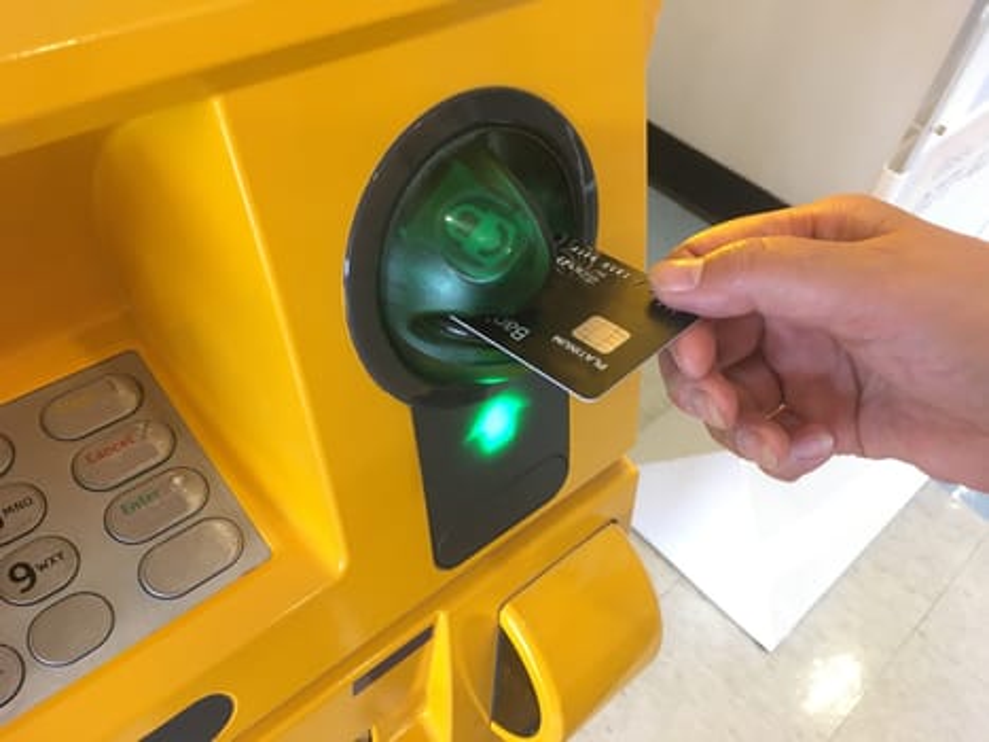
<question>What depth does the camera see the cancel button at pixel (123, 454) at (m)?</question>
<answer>about 0.405 m</answer>
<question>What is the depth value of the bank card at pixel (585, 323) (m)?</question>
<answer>about 0.378 m</answer>
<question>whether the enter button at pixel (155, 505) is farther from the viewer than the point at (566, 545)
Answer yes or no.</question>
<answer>no</answer>
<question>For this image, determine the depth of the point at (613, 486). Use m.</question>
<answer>about 0.476 m</answer>
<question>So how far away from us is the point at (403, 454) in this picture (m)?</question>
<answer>about 0.395 m</answer>
